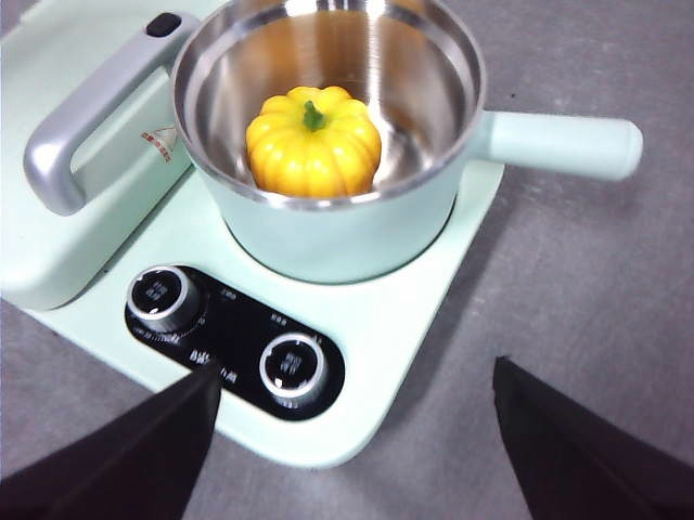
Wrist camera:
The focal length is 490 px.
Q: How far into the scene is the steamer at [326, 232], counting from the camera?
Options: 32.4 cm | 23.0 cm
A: 23.0 cm
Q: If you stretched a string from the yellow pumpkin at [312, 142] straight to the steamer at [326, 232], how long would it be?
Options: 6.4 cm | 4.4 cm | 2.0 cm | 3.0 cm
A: 6.4 cm
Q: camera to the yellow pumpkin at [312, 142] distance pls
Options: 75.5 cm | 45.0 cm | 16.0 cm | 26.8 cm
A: 26.8 cm
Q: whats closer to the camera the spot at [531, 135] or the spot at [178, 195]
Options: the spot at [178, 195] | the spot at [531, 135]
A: the spot at [531, 135]
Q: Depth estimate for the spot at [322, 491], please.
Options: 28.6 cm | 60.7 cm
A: 28.6 cm
